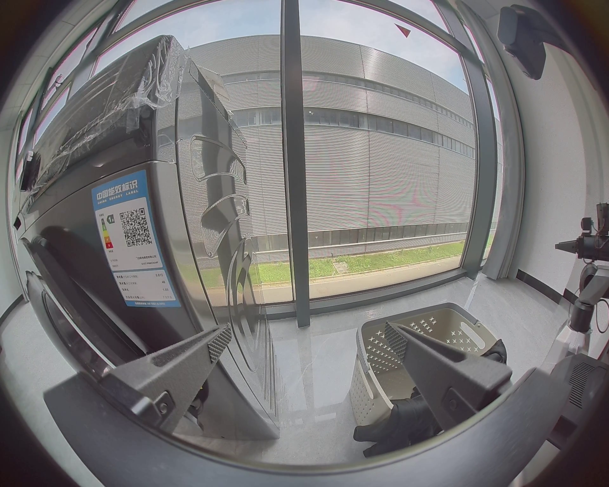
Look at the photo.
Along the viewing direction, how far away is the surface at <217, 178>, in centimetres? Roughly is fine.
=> ~20cm.
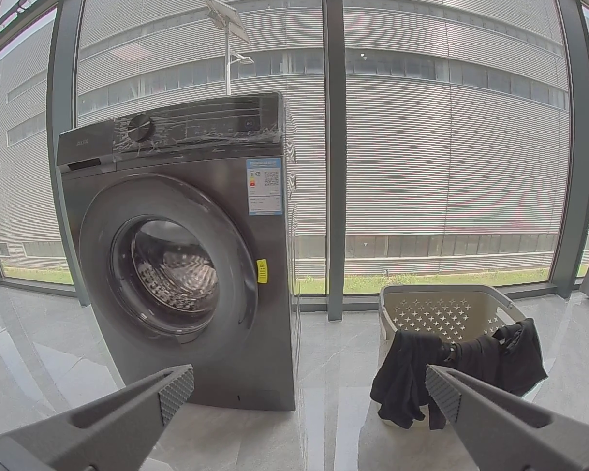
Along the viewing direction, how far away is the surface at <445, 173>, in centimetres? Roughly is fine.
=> ~104cm.
